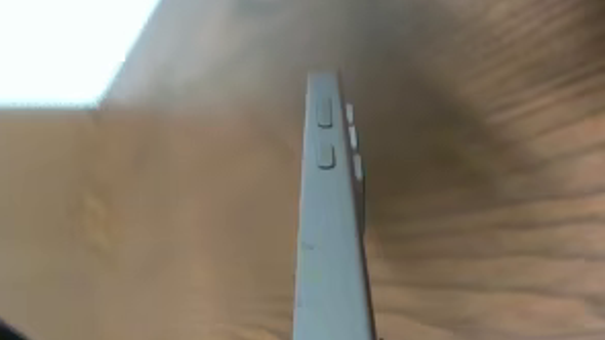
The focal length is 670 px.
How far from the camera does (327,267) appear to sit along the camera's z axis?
9.3 centimetres

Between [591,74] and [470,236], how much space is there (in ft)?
0.295

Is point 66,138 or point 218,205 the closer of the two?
point 218,205

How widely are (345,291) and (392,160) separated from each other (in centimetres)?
25.1

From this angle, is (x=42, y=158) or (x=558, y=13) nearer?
(x=558, y=13)

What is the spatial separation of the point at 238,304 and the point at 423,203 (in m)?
0.241

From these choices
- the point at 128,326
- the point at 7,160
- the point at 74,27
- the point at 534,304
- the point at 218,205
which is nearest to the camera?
the point at 534,304

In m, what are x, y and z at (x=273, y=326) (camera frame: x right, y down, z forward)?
(-0.019, 0.108, 0.462)

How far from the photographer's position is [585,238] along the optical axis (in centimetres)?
23.7

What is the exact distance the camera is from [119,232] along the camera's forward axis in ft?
2.692

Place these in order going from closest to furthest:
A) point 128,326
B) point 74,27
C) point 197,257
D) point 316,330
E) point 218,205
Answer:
point 316,330
point 218,205
point 197,257
point 74,27
point 128,326

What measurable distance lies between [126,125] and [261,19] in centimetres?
36.6

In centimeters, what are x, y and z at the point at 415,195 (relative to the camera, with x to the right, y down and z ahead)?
(5.5, 1.2, 32.1)

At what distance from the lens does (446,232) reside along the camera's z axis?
0.994 ft

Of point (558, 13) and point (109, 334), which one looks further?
point (109, 334)

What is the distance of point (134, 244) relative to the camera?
76.7 centimetres

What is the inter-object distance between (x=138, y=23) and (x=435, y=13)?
46.1 cm

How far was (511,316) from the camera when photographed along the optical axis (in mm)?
270

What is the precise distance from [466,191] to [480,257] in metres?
0.029

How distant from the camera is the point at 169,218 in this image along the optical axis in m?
0.651

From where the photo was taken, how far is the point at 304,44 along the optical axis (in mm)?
406

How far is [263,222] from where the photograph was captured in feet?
1.532

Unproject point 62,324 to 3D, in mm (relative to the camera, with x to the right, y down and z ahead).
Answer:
(-306, 198, 856)
